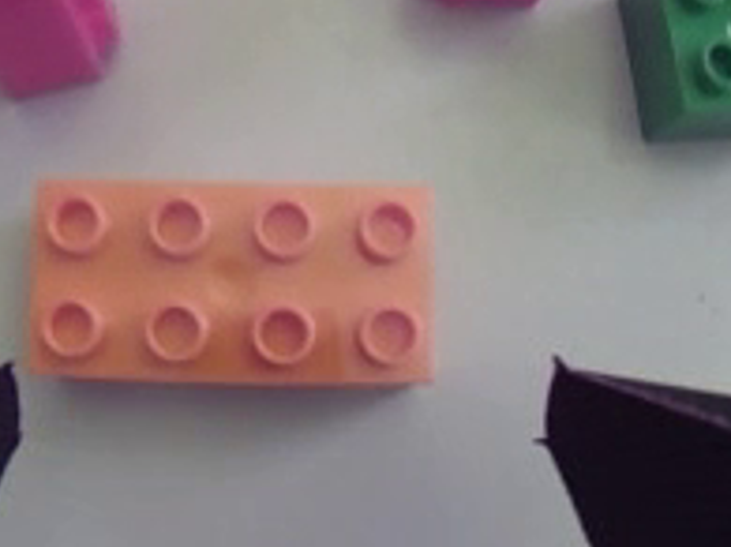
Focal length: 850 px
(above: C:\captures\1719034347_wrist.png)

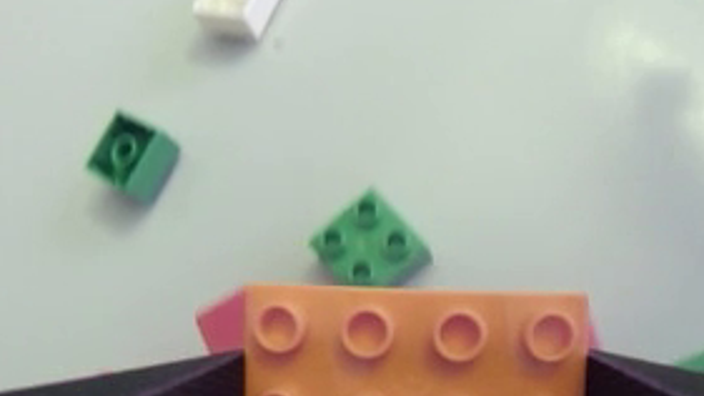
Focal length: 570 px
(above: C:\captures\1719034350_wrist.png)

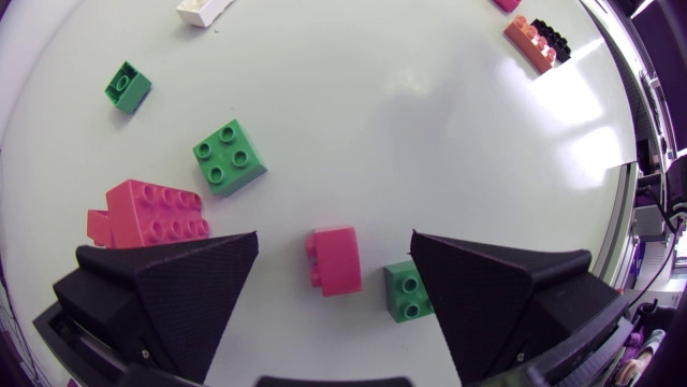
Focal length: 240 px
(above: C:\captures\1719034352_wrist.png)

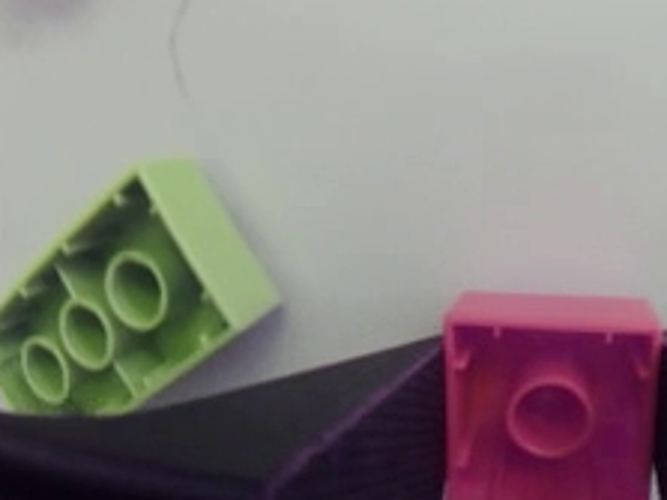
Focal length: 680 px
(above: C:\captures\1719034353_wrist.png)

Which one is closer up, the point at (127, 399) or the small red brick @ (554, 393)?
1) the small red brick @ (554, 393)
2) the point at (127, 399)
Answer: 1) the small red brick @ (554, 393)
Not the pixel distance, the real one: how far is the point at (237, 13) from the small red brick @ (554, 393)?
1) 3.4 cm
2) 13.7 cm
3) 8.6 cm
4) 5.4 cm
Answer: 3) 8.6 cm
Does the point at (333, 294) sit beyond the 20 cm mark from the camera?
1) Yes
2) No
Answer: 2) No
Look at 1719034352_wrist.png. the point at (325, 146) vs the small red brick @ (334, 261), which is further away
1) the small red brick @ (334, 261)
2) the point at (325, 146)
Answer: 2) the point at (325, 146)
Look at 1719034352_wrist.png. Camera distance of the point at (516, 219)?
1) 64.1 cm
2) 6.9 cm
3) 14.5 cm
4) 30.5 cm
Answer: 3) 14.5 cm
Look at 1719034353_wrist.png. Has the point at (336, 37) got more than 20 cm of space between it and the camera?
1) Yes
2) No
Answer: 2) No
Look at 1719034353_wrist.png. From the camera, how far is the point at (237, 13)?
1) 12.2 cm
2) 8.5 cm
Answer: 1) 12.2 cm
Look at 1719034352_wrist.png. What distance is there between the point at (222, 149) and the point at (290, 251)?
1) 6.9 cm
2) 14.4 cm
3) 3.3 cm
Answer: 1) 6.9 cm
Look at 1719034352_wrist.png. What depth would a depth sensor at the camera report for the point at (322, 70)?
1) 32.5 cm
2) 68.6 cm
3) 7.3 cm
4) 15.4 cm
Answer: 4) 15.4 cm
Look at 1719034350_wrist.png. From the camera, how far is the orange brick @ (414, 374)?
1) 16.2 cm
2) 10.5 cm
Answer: 2) 10.5 cm
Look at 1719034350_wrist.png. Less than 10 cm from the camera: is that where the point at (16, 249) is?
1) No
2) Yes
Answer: 1) No
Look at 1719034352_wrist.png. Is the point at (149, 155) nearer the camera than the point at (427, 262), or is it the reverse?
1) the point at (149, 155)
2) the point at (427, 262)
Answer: 2) the point at (427, 262)
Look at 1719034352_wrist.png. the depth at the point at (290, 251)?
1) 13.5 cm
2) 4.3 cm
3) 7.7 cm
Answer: 1) 13.5 cm
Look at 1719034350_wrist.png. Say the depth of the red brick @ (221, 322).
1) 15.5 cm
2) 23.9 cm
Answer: 1) 15.5 cm
